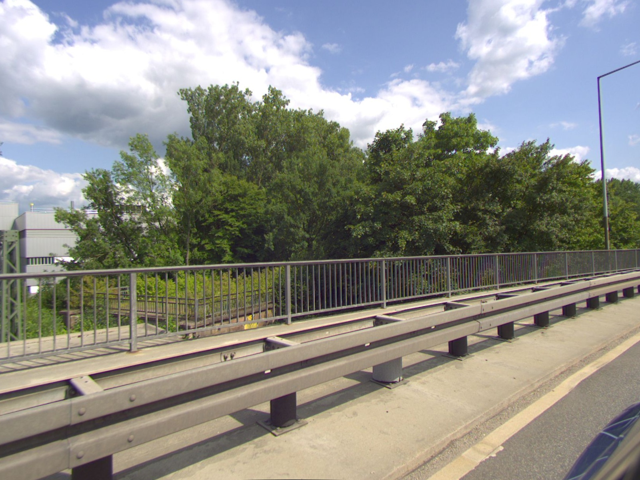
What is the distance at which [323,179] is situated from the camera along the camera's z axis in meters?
34.9

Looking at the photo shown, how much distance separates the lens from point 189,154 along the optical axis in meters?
33.6

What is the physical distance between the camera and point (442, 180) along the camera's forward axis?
22.2m

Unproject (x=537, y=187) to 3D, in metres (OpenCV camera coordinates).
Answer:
(10.22, -2.40, 19.48)

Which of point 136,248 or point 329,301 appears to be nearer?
point 329,301

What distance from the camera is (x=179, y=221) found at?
3463 cm

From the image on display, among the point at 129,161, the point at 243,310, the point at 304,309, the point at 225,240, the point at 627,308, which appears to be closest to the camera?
the point at 627,308

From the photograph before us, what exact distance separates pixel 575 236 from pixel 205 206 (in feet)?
87.0

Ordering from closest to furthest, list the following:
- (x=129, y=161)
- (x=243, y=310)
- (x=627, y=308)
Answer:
(x=627, y=308)
(x=243, y=310)
(x=129, y=161)

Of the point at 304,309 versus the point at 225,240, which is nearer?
the point at 304,309

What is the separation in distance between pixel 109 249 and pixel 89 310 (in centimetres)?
1034

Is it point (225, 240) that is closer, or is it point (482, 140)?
point (482, 140)

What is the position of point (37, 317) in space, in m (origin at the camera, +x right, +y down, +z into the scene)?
(-14.03, 3.71, 18.83)

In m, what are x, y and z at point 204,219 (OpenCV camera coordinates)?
(-11.08, -1.88, 37.33)

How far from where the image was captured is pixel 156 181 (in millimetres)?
32654

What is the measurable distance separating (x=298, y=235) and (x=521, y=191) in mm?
18473

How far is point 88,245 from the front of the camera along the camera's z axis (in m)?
28.2

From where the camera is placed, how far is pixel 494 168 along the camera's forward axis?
63.0 feet

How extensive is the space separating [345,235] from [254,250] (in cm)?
1094

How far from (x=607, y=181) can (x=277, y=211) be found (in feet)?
75.7

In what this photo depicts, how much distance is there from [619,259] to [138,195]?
95.5 ft

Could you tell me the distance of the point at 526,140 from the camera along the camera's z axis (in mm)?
22732

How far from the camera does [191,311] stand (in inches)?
764
